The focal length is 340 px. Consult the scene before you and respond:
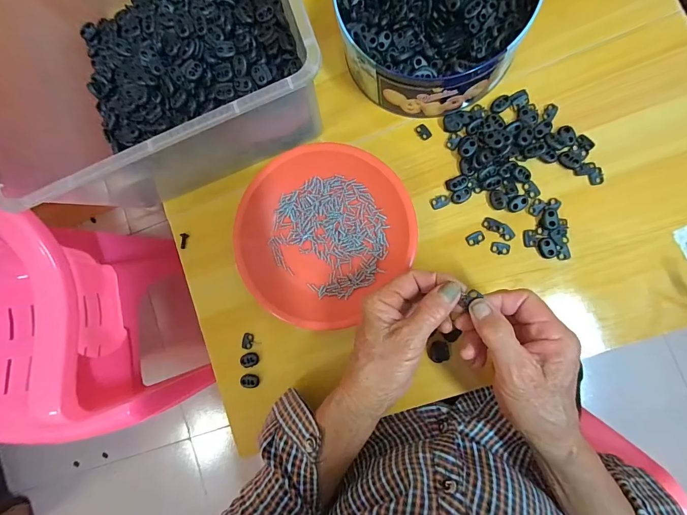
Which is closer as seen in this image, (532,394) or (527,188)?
(532,394)

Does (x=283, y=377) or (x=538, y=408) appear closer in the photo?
(x=538, y=408)

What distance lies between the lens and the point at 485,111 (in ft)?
1.191

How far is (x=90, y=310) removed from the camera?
2.167 feet

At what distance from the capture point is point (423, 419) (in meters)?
0.362

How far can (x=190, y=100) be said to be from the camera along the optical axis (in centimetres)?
35.5

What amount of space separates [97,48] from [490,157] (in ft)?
1.596

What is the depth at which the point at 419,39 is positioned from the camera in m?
0.347

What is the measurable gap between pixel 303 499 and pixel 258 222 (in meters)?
0.276

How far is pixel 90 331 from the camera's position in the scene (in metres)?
0.652

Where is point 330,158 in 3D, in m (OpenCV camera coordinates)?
(-0.015, -0.110, 0.377)

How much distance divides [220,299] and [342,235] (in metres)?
0.165

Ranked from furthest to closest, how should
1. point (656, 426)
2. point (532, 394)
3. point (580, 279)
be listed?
point (656, 426) > point (580, 279) > point (532, 394)

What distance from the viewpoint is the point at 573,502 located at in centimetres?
27.6

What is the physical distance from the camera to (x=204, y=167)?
0.384 metres

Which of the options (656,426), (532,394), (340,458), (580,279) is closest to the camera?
(532,394)

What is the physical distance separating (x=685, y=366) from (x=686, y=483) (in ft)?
1.030

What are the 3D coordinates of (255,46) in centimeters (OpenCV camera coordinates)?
(-9.2, -22.1, 35.4)

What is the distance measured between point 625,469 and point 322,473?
0.284 meters

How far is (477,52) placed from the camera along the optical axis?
0.325 metres

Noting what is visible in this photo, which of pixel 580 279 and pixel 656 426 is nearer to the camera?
pixel 580 279

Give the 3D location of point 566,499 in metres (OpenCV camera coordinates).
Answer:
(0.185, 0.200, 0.281)

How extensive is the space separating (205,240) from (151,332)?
0.625m
